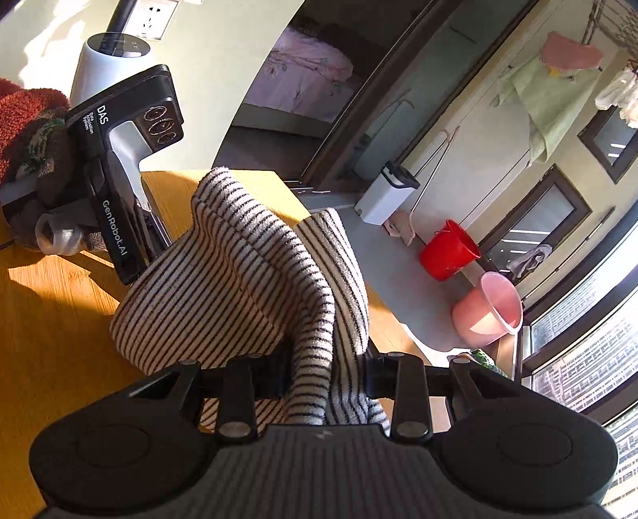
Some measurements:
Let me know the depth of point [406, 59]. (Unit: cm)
~117.0 cm
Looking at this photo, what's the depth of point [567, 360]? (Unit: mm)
~1098 mm
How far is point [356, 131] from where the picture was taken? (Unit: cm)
~143.4 cm
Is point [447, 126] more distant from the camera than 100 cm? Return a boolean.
True
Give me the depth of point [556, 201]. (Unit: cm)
~134.2 cm
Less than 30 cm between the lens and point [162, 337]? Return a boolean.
True
